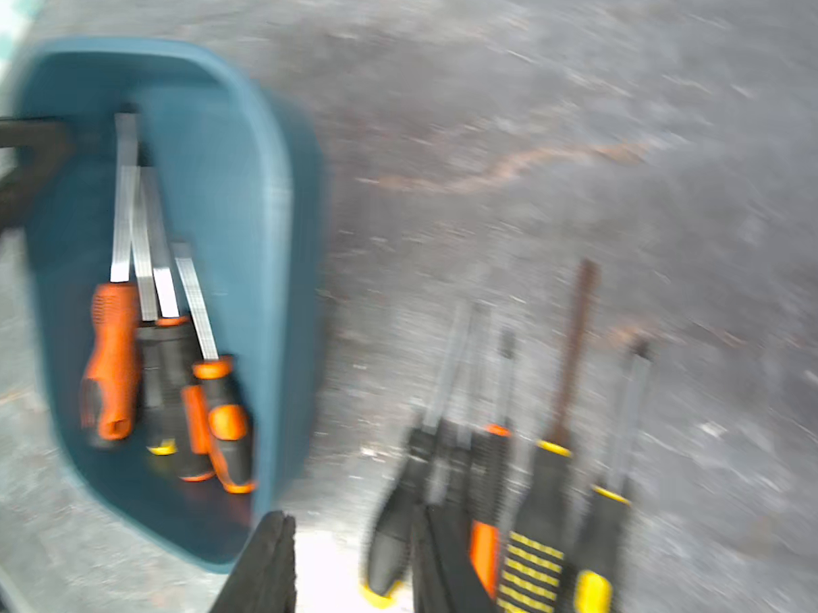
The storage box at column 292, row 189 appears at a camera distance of 0.174 m.
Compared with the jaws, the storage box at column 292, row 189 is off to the left.
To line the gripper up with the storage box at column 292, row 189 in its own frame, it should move 0.023 m left and 0.042 m up.
